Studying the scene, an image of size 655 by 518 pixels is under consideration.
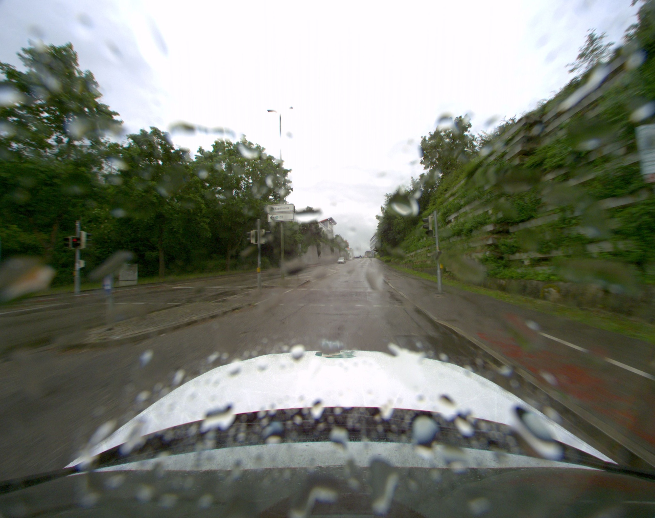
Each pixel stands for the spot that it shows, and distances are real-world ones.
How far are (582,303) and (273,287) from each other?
38.1 feet

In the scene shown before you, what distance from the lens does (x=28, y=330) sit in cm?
558

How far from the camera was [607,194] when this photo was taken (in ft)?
21.5

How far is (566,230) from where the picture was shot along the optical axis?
768 centimetres

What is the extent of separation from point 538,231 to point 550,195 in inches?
69.5

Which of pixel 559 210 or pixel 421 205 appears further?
pixel 421 205

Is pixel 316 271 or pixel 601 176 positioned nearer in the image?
pixel 601 176

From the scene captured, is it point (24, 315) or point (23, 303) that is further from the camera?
point (23, 303)

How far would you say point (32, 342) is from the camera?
187 inches

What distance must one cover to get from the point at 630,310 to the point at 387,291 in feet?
23.3

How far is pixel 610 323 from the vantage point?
4687mm

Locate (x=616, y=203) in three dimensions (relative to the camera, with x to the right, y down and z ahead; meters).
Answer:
(7.39, -1.37, 6.36)

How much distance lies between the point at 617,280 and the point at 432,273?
11.9m

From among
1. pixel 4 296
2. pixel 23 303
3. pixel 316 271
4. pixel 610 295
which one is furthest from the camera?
pixel 316 271

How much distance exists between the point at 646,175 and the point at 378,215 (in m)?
41.3

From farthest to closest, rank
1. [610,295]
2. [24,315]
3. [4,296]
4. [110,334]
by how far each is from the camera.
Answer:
[4,296] → [24,315] → [610,295] → [110,334]

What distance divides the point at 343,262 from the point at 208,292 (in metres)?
47.7

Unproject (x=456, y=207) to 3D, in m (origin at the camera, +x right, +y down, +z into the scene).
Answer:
(7.98, -3.19, 15.73)

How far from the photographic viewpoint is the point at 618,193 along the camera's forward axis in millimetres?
6176

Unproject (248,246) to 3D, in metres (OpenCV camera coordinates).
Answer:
(-12.50, -1.67, 36.67)

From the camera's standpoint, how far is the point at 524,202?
9992 millimetres

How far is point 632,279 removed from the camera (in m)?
5.06

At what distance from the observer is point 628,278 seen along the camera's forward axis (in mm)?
5086
